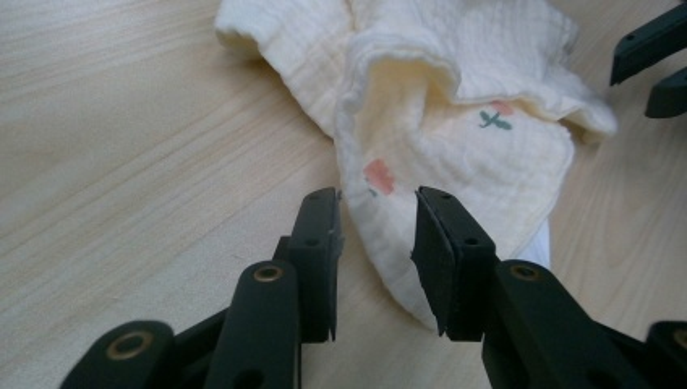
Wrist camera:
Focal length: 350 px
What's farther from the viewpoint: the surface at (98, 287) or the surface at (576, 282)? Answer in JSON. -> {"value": "surface at (576, 282)"}
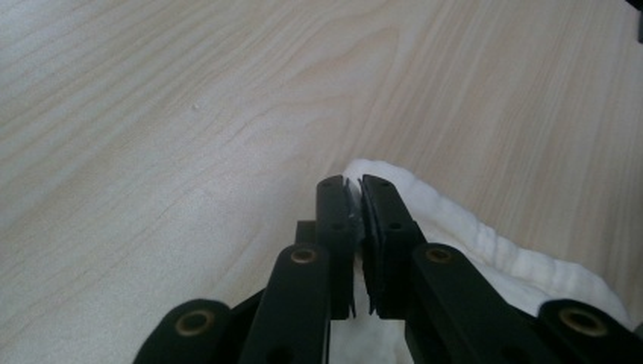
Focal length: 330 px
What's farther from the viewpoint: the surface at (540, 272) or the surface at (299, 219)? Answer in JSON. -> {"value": "surface at (540, 272)"}
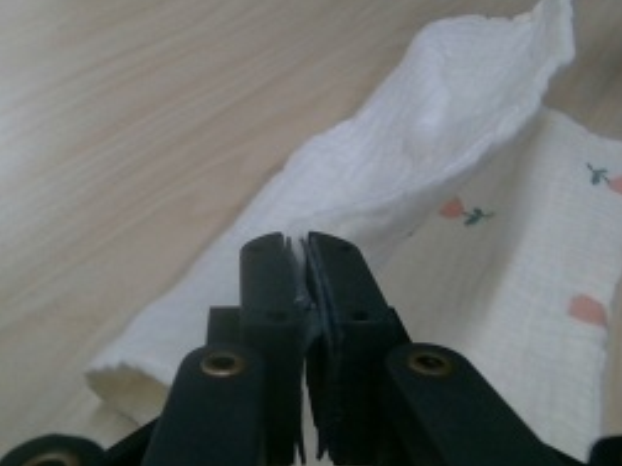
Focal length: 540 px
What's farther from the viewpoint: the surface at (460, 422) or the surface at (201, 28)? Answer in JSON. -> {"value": "surface at (201, 28)"}
